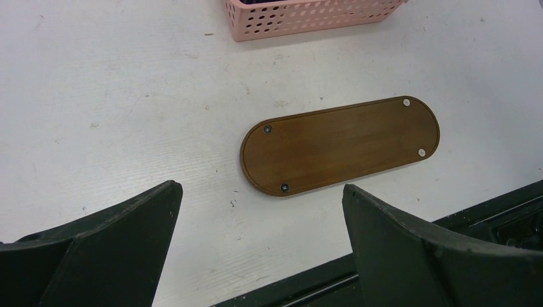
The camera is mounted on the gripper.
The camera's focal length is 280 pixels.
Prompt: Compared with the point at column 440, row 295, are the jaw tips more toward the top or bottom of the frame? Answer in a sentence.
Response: The jaw tips are closer to the top edge than the point at column 440, row 295.

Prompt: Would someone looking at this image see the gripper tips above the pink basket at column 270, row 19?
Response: No.

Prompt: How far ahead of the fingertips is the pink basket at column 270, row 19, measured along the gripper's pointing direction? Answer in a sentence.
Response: Counting only the direction the gripper points, the pink basket at column 270, row 19 is ahead of the jaw tips by 28.8 centimetres.

